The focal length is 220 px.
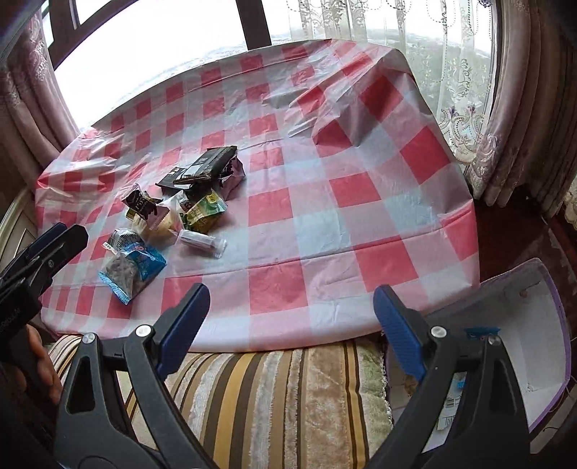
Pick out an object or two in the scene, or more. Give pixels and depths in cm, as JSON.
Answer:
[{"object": "striped cushion", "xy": [274, 397], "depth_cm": 12.0}]

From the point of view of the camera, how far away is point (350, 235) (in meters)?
0.24

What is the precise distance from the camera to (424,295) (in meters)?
0.18

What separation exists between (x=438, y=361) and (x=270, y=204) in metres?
0.26

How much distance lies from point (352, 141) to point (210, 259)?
0.865 ft

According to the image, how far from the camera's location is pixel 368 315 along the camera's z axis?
0.579 ft

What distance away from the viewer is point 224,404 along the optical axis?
4.39 inches

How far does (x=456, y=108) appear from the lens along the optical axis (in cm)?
67.0

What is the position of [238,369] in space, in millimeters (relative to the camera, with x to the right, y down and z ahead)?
(-42, 115, 145)

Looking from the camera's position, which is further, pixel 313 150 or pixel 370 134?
pixel 313 150

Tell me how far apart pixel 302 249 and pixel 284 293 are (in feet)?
0.17

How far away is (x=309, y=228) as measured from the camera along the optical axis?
0.824 ft

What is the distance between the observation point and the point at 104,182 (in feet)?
1.41

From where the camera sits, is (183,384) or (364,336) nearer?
(183,384)

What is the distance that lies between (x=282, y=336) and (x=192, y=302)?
113mm

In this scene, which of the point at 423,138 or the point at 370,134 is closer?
the point at 423,138

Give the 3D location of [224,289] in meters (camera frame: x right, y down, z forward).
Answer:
(-0.071, 0.069, 0.220)

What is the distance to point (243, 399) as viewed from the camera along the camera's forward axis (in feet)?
0.38
